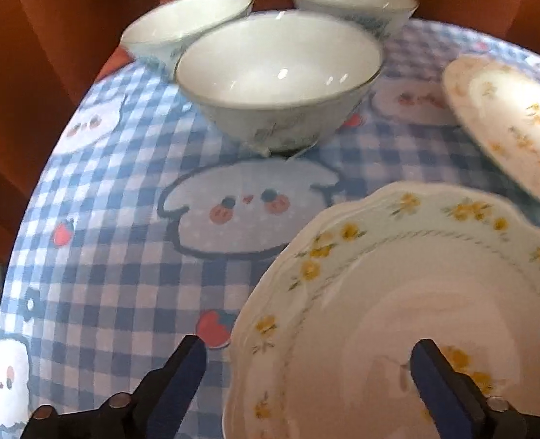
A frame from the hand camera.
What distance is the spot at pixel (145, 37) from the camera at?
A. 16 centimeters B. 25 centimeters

B.

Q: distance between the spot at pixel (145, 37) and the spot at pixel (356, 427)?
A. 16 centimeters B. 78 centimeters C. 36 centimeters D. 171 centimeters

C.

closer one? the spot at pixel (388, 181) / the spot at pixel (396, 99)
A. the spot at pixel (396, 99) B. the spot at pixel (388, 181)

B.

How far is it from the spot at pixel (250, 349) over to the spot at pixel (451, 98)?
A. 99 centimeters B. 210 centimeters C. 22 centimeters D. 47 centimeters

C.

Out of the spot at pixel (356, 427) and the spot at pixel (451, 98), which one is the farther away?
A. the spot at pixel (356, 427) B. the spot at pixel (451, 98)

B.

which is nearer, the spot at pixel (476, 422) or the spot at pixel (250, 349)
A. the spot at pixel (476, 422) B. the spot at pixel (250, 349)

A.

